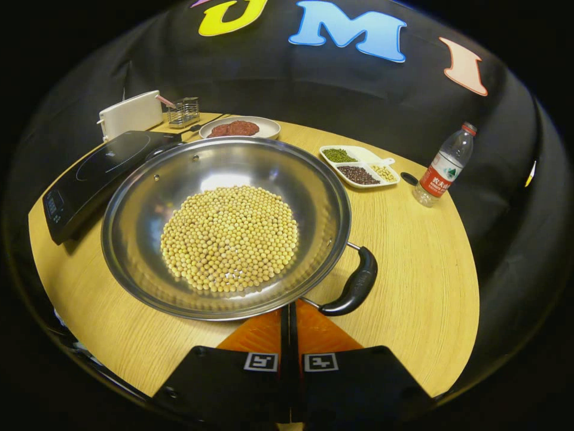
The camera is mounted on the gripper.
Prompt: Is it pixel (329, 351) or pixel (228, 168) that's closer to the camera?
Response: pixel (329, 351)

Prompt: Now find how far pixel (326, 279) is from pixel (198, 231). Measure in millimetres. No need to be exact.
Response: 162

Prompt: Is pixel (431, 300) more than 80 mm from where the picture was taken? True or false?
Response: True.

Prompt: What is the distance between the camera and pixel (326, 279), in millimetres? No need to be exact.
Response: 209

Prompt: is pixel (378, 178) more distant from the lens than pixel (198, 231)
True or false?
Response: True.

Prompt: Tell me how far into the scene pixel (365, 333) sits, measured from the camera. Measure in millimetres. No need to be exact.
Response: 160

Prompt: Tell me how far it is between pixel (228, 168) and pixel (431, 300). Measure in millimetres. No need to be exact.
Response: 362

